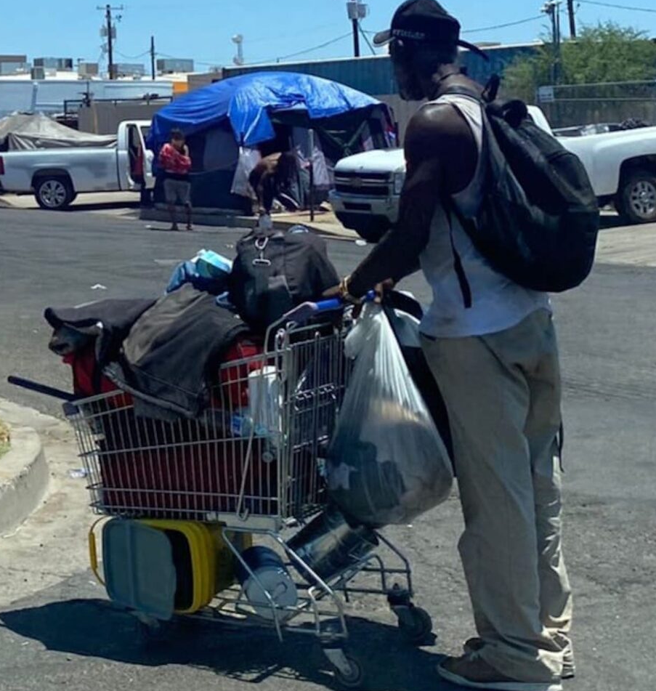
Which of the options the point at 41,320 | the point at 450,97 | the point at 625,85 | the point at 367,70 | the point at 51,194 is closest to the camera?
the point at 450,97

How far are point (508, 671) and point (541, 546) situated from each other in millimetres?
454

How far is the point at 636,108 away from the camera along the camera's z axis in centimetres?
2665

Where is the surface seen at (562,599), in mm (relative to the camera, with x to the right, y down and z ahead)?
(809, 877, 4867)

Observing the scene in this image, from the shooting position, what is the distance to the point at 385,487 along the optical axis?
4.64 meters

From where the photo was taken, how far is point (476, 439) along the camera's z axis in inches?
180

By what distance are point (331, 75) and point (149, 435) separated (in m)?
36.7

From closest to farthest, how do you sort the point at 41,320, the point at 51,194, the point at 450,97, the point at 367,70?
the point at 450,97 < the point at 41,320 < the point at 51,194 < the point at 367,70

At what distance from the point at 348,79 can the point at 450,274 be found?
36.0 meters

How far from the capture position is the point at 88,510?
274 inches

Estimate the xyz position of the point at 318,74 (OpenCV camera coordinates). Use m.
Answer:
(-0.28, -7.89, 41.12)

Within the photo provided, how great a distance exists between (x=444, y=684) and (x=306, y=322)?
1.30 metres

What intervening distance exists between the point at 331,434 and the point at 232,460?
13.9 inches

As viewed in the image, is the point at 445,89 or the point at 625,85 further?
the point at 625,85

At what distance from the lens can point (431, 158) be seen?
4409 mm

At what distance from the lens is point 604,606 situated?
5.50m

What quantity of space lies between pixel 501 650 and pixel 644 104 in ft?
76.2

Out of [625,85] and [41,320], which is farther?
[625,85]

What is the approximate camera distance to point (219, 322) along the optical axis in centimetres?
484

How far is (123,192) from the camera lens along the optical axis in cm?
3412

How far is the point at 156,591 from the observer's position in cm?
504

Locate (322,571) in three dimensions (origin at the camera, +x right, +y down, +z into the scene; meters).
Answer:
(-0.02, 0.79, 4.93)

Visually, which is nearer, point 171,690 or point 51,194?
point 171,690
